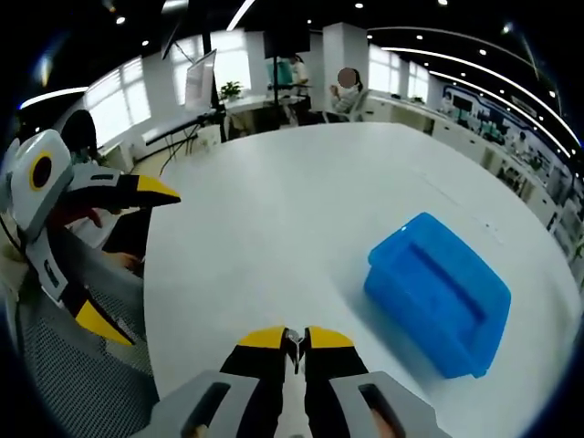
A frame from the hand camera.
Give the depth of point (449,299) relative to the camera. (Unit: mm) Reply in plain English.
Measured from the camera, point (449,299) is 160 mm away.

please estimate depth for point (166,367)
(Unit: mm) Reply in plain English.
The camera is separated from point (166,367) by 125 mm.

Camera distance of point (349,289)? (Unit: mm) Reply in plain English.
Along the camera's viewing axis, point (349,289) is 189 mm out.

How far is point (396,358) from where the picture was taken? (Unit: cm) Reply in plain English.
Point (396,358) lies at roughly 13.2 cm from the camera.

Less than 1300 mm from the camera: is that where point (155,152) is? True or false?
false

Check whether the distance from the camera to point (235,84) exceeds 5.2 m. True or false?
false

